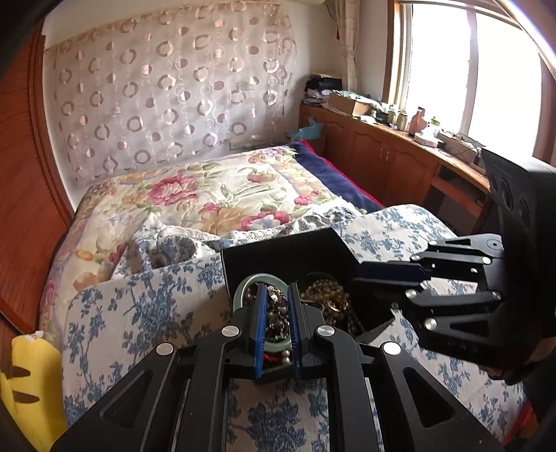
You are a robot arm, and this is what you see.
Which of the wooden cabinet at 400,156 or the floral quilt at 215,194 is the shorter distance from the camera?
The floral quilt

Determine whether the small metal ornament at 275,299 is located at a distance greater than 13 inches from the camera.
No

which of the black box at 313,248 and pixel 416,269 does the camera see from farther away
The black box at 313,248

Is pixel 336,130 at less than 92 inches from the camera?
Yes

